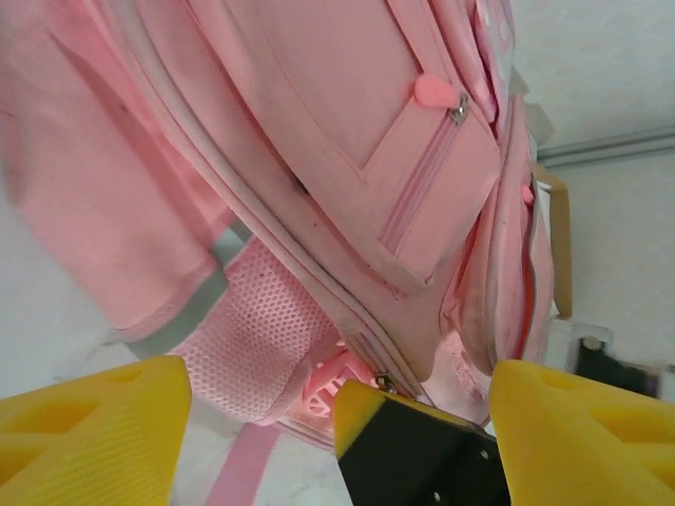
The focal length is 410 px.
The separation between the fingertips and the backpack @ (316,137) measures 9.0 cm.
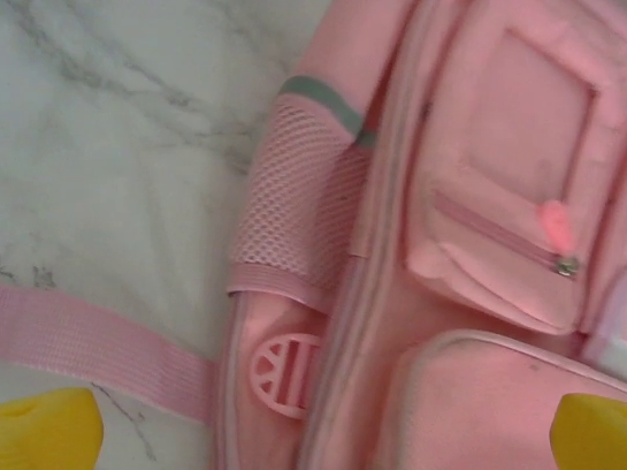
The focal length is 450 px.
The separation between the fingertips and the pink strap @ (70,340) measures 10.1 cm.
